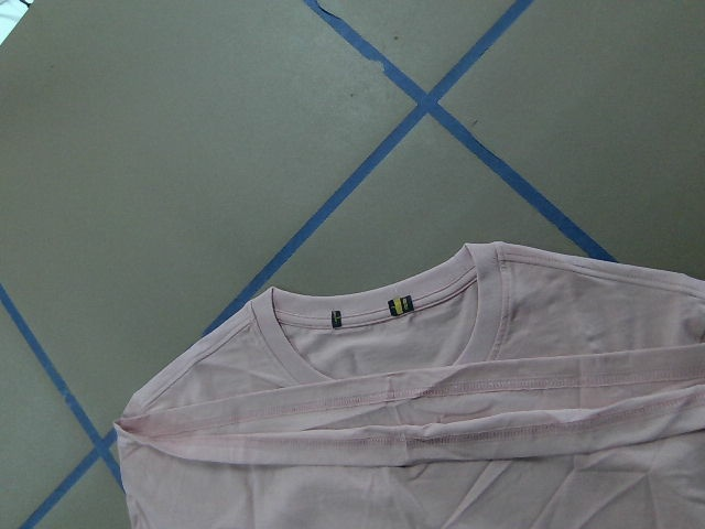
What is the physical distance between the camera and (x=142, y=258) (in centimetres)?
44.7

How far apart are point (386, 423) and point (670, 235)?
0.23 metres

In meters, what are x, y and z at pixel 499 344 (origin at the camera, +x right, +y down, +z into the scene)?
(0.099, 0.055, 0.345)

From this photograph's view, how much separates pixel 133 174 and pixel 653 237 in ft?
1.37

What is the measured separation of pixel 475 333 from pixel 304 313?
0.13m

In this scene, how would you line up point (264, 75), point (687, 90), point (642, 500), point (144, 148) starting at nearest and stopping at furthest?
point (642, 500) → point (687, 90) → point (264, 75) → point (144, 148)

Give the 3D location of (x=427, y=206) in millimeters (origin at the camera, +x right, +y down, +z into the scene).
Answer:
(54, -41, 373)

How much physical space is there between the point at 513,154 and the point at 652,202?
9.3 cm

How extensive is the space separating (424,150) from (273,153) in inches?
4.92

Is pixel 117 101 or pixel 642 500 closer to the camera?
pixel 642 500

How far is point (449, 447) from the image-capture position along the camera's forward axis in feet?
1.14

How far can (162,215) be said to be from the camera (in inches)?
17.55

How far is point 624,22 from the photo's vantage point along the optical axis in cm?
34.6

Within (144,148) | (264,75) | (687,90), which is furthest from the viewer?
(144,148)

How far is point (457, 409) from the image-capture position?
1.143 ft

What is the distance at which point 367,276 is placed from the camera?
1.250 feet

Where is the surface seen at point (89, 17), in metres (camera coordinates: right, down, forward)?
(-0.260, -0.242, 0.500)

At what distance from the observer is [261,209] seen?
1.363 ft

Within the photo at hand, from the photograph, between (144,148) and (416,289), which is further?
(144,148)

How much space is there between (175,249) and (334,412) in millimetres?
194

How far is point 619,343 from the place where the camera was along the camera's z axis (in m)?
0.32

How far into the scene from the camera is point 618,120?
1.114ft

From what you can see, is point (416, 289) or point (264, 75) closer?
point (416, 289)
